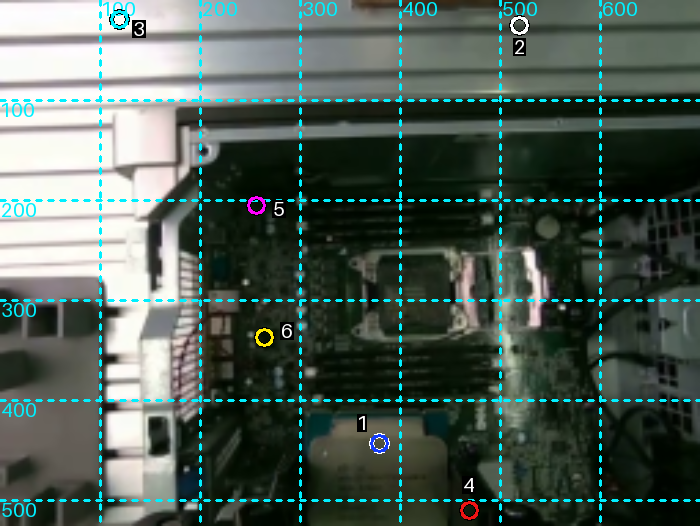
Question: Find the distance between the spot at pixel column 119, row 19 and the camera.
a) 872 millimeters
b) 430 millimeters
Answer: b

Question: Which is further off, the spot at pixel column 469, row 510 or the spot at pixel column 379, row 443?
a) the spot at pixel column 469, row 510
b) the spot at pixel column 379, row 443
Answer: b

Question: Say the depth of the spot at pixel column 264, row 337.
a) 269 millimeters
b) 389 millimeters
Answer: b

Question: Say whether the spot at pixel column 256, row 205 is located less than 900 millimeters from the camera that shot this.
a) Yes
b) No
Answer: a

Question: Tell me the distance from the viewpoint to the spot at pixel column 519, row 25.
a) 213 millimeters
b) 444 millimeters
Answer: b

